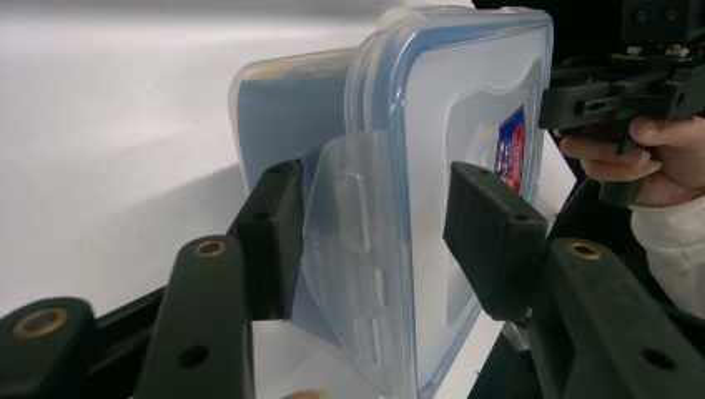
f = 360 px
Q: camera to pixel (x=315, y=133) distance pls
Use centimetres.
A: approx. 10.9 centimetres
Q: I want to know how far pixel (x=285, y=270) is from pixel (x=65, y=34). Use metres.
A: approx. 0.144 metres
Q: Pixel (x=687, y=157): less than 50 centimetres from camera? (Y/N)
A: Y
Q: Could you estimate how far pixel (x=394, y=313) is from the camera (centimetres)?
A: approx. 10.2 centimetres
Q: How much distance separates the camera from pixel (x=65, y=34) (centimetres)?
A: approx. 14.4 centimetres
